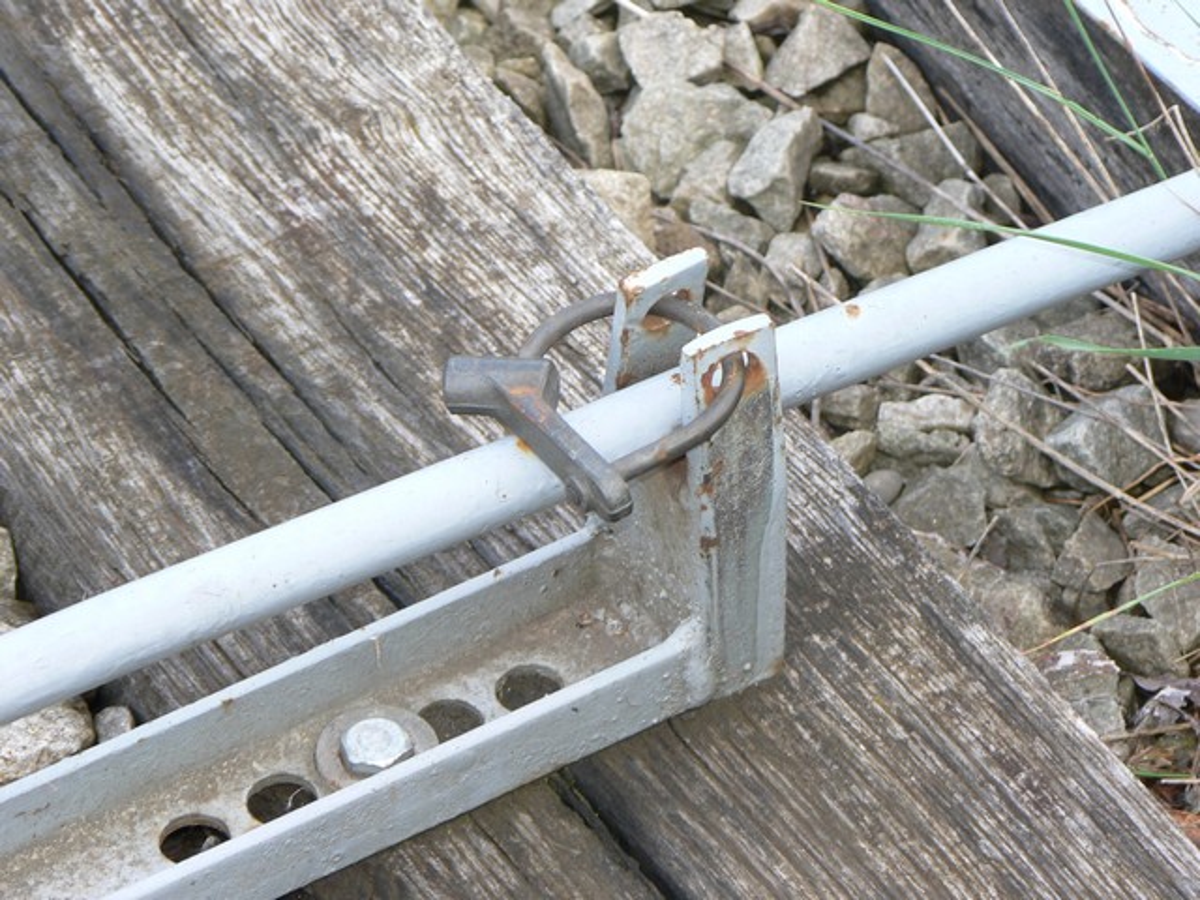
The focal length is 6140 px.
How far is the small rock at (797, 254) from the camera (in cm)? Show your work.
Opposite edges: (765, 258), (820, 258)
True size ≈ 2.3 cm
Size in pixels = 820 − 765 = 55 px
Depth = focal length × true size / size in pixels = 6140 × 2.3 / 55 = 256.8 cm
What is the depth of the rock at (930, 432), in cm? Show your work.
Opposite edges: (875, 428), (972, 428)
True size ≈ 3.8 cm
Size in pixels = 972 − 875 = 97 px
Depth = focal length × true size / size in pixels = 6140 × 3.8 / 97 = 240.5 cm
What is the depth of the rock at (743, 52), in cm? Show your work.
Opposite edges: (730, 24), (752, 89)
True size ≈ 2.8 cm
Size in pixels = √((752 − 730)² + (89 − 24)²) = 69 px
Depth = focal length × true size / size in pixels = 6140 × 2.8 / 69 = 249.2 cm
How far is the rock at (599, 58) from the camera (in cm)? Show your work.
Opposite edges: (588, 32), (610, 93)
True size ≈ 2.6 cm
Size in pixels = √((610 − 588)² + (93 − 32)²) = 65 px
Depth = focal length × true size / size in pixels = 6140 × 2.6 / 65 = 245.6 cm
